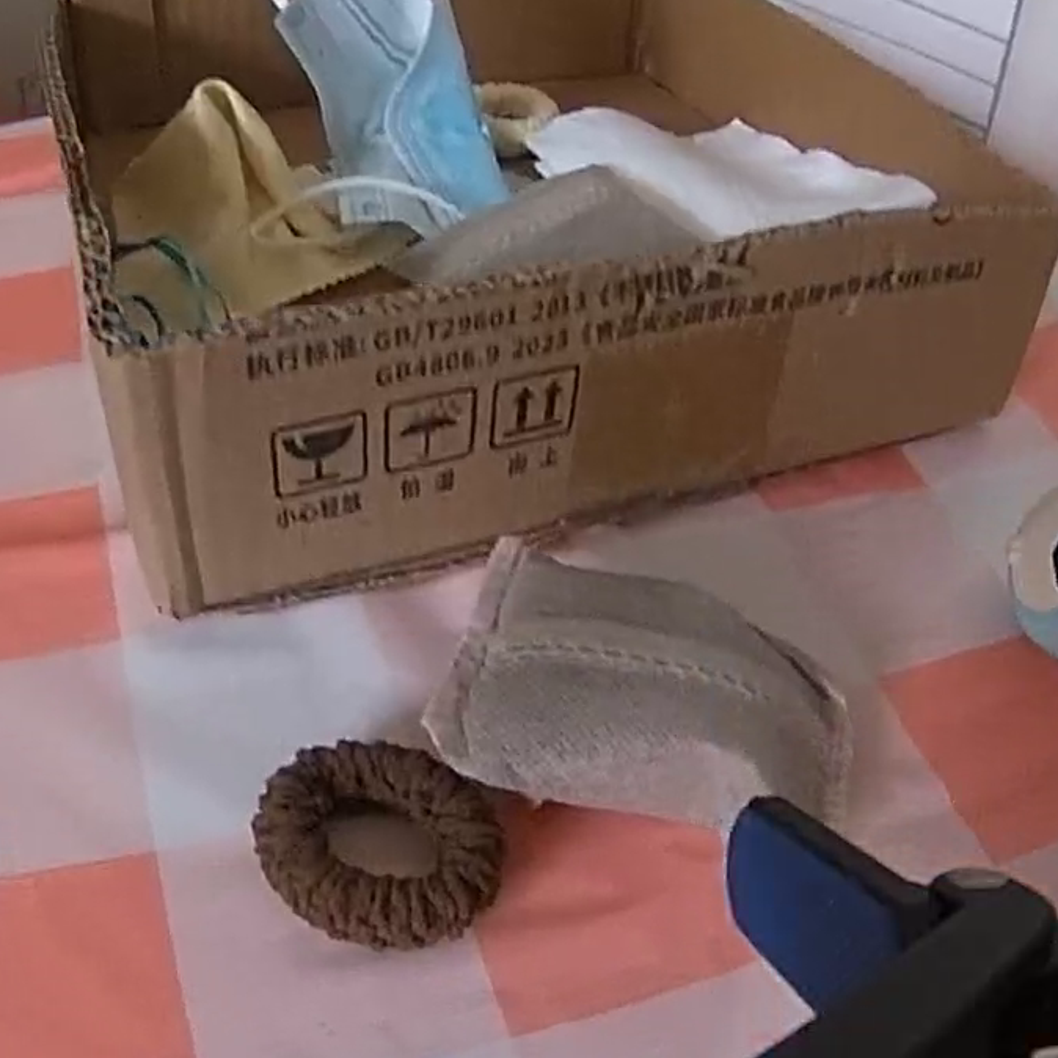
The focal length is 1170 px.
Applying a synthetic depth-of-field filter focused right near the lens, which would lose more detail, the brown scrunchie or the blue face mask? The blue face mask.
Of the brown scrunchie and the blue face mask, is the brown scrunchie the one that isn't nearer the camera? No.
